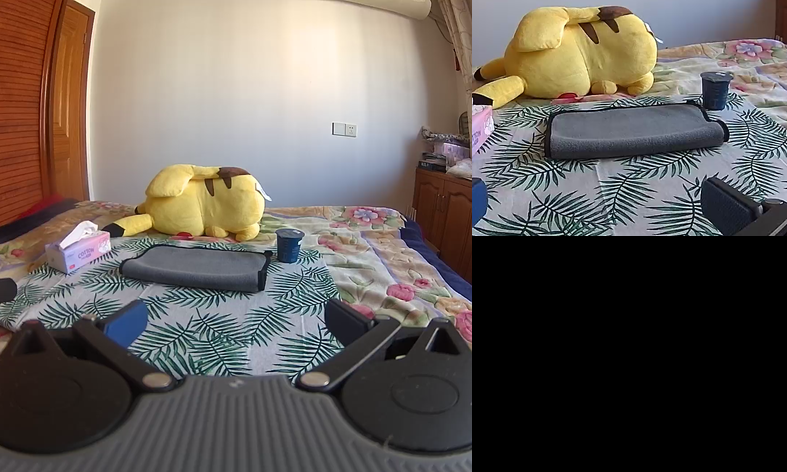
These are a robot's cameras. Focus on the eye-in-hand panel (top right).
### Is the yellow plush toy at pixel (579, 57) small enough across to fit a 0.3 metres opening?
Yep.

### How far is the dark blue cup at pixel (716, 90) from the palm-leaf cloth at pixel (593, 223)? Reply in plain English.
Somewhere around 0.402 metres.

### From this vantage point, how far off is the dark blue cup at pixel (716, 90)? Reply in plain English.
Around 0.634 metres.

### how long the yellow plush toy at pixel (579, 57) is? Reply in plain English.
0.377 metres, roughly.

### For my depth test, please say which of the yellow plush toy at pixel (579, 57) and the grey towel at pixel (634, 131) is the farther object. Reply in plain English.
The yellow plush toy is more distant.

